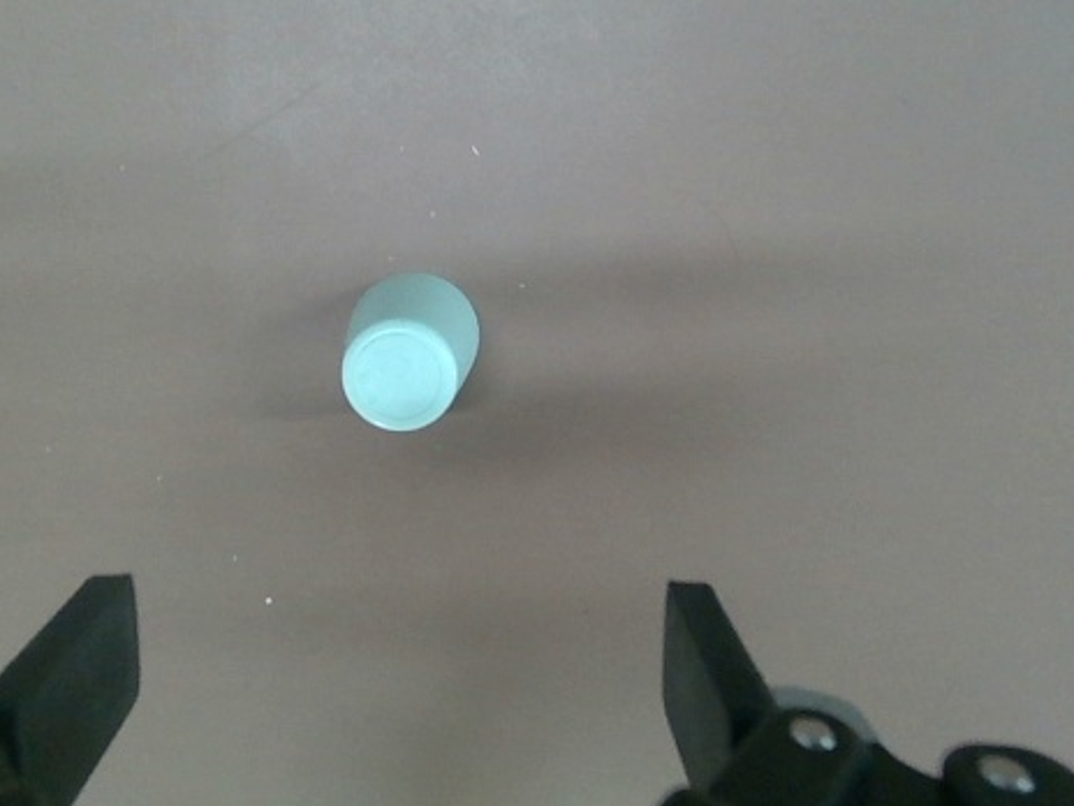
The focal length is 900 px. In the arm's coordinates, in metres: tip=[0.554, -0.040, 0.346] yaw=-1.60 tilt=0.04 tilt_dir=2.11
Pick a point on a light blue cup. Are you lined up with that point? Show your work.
Light blue cup: at (413, 325)
Where the gripper would land: (463, 303)
Gap right in the image ≈ -0.022 m
Gap up in the image ≈ 0.000 m
Image right, in the arm's axes = (cos(yaw), sin(yaw)) = (cos(-1.60), sin(-1.60)) = (-0.029, -1.000)
Image up, in the arm's axes = (-sin(yaw), cos(yaw)) = (1.000, -0.029)
Move = gap right × image right + gap up × image up = -0.022 × (-0.029, -1.000) + 0.000 × (1.000, -0.029) = (0.001, 0.022) m
New position = tip + move = (0.554, -0.040) + (0.001, 0.022) = (0.555, -0.018) m
Length of the move = √(0.001² + 0.022²) = 0.022 m
Lined up (within 0.02 m)? 0.022 ≥ 0.02, so no
